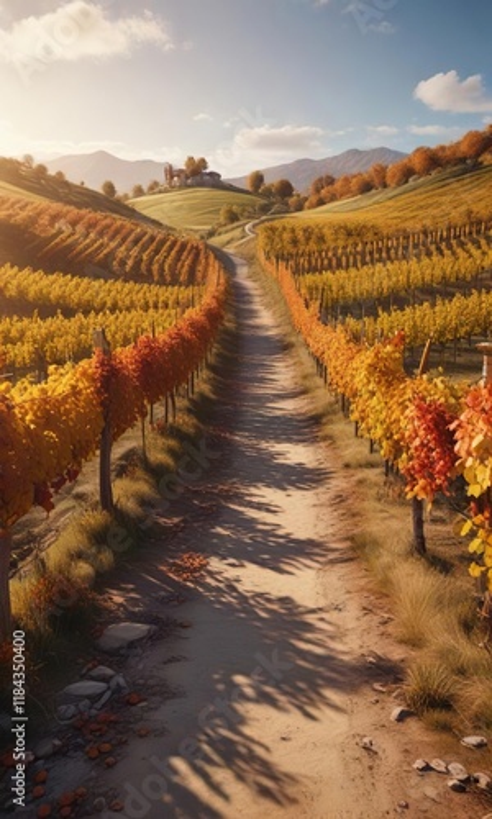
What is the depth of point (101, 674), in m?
7.49
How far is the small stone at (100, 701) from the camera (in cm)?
704.1
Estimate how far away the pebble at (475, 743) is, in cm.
601.4
